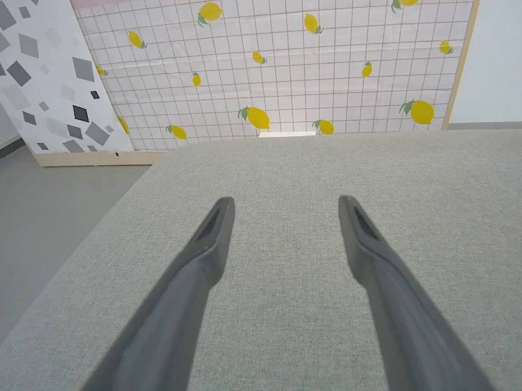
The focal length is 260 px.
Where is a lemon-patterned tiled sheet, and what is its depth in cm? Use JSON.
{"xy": [226, 69], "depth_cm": 91.0}
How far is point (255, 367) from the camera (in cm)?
19.7
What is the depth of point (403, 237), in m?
0.268
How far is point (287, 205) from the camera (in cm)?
32.5
